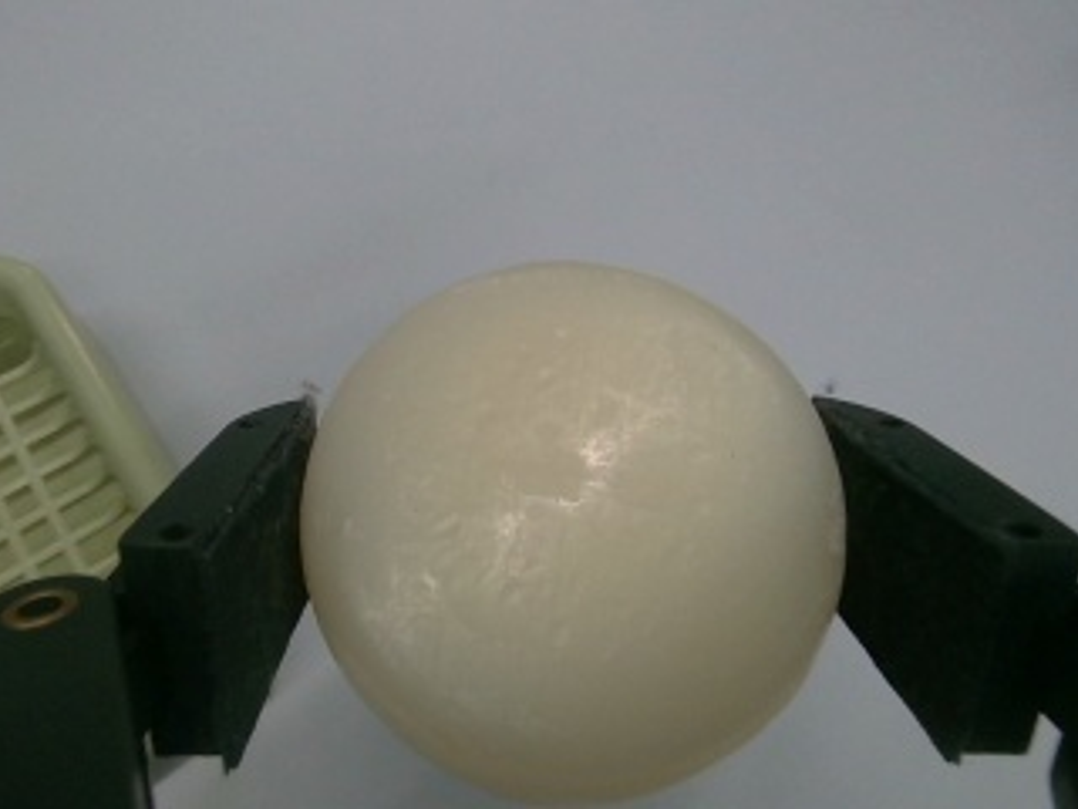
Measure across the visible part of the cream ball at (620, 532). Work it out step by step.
Actual size ≈ 5.8 cm
Edges: (304, 532), (843, 532)
Size in pixels = 843 − 304 = 539 px
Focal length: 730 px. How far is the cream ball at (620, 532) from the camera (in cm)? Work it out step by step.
Distance from the camera = focal length × actual size ÷ size in pixels = 730 × 5.8 ÷ 539 = 7.9 cm
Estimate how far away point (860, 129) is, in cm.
26.3
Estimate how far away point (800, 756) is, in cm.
15.9
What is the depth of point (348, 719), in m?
0.16
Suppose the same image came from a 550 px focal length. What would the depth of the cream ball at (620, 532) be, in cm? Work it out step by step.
Distance from the camera = focal length × actual size ÷ size in pixels = 550 × 5.8 ÷ 539 = 5.9 cm
